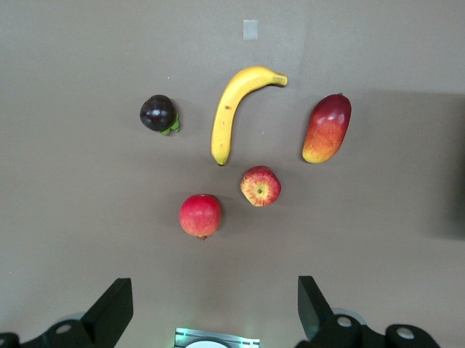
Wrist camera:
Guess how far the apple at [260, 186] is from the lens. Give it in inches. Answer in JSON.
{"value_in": 18.9}
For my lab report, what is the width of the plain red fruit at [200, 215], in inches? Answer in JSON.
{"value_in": 2.9}
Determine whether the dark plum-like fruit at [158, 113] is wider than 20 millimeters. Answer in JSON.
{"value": true}
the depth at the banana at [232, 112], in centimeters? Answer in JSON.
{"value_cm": 47.4}
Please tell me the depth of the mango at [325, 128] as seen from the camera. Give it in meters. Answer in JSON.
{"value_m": 0.449}
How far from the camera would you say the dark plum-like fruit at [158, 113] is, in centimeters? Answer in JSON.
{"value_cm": 46.5}
